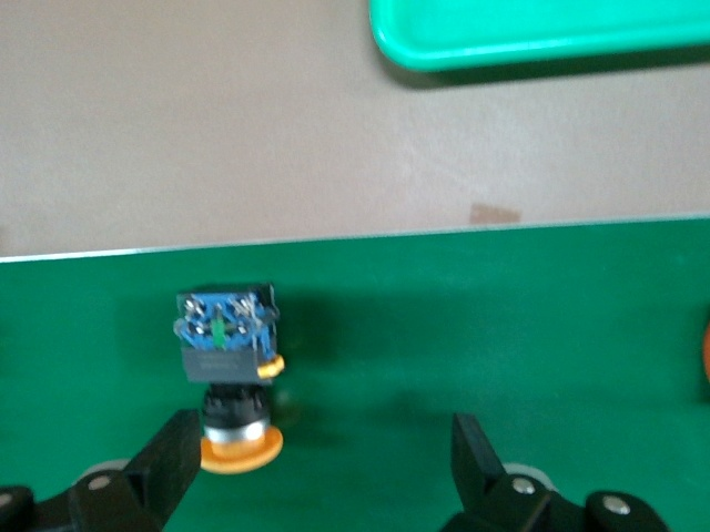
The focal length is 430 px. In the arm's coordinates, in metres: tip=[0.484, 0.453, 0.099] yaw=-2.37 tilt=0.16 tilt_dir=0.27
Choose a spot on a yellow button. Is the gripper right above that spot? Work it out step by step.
Yellow button: at (234, 382)
Spot straight below the gripper: (344, 393)
Error right in the picture ≈ -0.046 m
Error up in the picture ≈ 0.009 m
Picture right, in the arm's axes = (cos(yaw), sin(yaw)) = (cos(-2.37), sin(-2.37)) = (-0.717, -0.697)
Picture up, in the arm's axes = (-sin(yaw), cos(yaw)) = (0.697, -0.717)
Move = error right × picture right + error up × picture up = -0.046 × (-0.717, -0.697) + 0.009 × (0.697, -0.717) = (0.039, 0.026) m
New position = tip + move = (0.484, 0.453) + (0.039, 0.026) = (0.523, 0.479) m
Distance to move = √(0.039² + 0.026²) = 0.047 m
Lined up (within 0.02 m)? 0.047 ≥ 0.02, so no
